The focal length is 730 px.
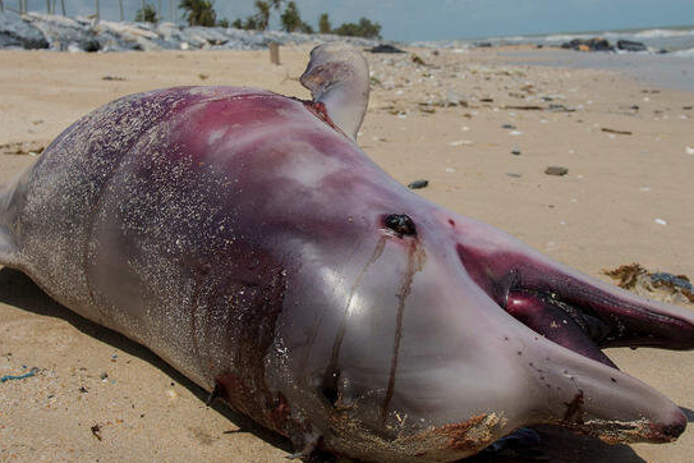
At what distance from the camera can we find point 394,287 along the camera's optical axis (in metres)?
1.90

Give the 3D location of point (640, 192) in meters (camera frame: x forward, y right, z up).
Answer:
(5.20, 2.19, 0.29)

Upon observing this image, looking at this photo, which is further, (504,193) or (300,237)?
(504,193)

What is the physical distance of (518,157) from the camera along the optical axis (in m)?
6.29

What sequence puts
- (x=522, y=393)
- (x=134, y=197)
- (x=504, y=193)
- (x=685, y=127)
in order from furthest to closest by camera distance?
1. (x=685, y=127)
2. (x=504, y=193)
3. (x=134, y=197)
4. (x=522, y=393)

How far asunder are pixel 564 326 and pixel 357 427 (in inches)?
26.9

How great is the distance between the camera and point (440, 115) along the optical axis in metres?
8.91

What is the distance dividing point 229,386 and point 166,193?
0.63 meters

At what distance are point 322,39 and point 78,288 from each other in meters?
53.9

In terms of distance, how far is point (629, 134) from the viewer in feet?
25.4

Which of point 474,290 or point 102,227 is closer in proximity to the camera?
point 474,290

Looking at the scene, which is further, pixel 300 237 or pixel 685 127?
pixel 685 127

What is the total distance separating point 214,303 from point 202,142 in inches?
21.8

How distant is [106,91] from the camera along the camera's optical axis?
998 centimetres

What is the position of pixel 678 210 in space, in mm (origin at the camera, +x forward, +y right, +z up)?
(4777, 2268, 146)

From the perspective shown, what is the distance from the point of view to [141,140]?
2.55m

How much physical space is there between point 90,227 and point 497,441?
1.53m

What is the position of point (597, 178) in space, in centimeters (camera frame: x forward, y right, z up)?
(558, 199, 43)

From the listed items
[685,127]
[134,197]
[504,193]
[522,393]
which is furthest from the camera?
[685,127]

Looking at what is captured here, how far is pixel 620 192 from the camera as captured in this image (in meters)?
5.17

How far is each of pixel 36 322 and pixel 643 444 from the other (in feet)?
7.66

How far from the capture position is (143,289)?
2391 millimetres

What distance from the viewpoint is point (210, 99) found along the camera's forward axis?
2585 millimetres
